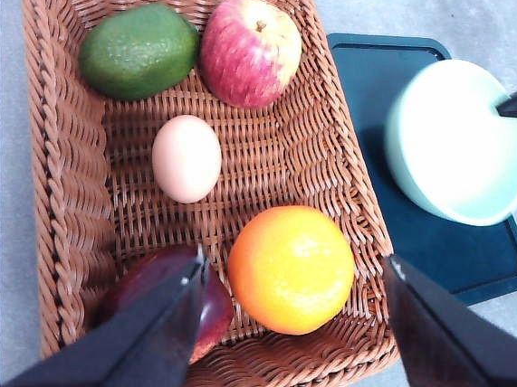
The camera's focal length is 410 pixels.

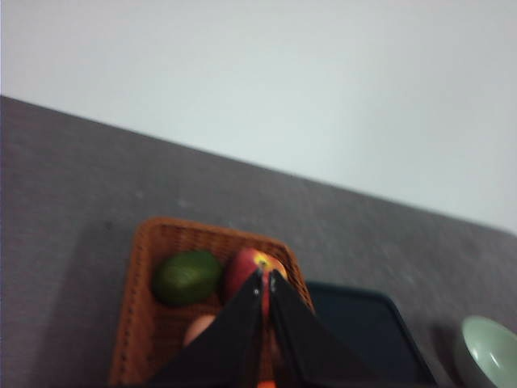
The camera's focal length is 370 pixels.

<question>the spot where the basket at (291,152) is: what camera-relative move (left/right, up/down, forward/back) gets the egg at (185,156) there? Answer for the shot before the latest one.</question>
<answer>0.064m to the right; 0.005m up; 0.070m forward</answer>
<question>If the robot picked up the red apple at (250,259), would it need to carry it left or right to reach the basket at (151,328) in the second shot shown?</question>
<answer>left</answer>
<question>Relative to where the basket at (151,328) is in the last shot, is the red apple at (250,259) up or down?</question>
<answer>up</answer>
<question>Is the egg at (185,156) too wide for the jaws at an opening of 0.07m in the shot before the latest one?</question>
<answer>no</answer>
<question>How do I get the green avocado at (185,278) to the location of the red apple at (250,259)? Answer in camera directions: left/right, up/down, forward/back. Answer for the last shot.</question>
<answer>0.065m to the right; 0.015m up; 0.031m forward</answer>
